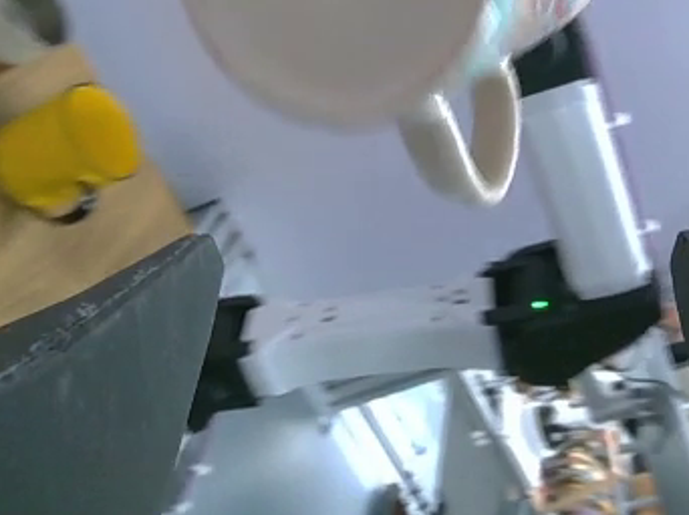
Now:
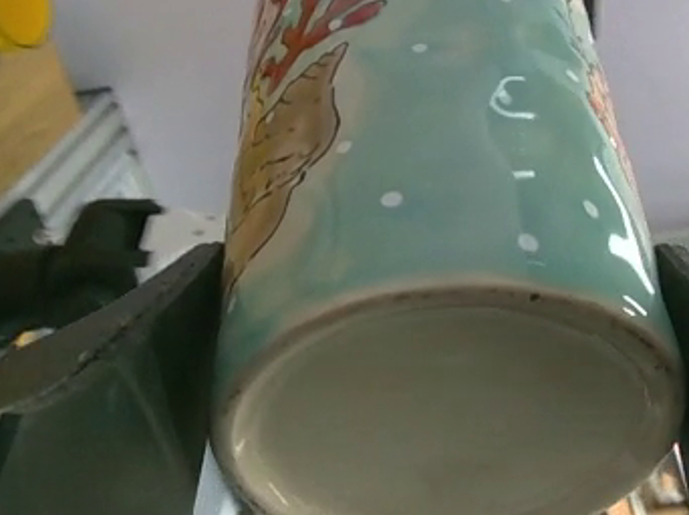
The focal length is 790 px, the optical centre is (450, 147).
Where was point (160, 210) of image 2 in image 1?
[258, 303]
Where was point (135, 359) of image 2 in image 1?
on the gripper
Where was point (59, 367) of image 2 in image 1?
on the gripper
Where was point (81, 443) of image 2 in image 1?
on the gripper
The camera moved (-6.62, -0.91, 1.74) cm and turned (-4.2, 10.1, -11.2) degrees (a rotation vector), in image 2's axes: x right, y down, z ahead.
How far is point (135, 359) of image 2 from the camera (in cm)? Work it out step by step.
Match in image 1: it moves with the camera, so can't triangulate
Estimated depth ≈ 9.4 cm
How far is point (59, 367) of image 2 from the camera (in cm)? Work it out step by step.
Match in image 1: it moves with the camera, so can't triangulate
Estimated depth ≈ 8.3 cm
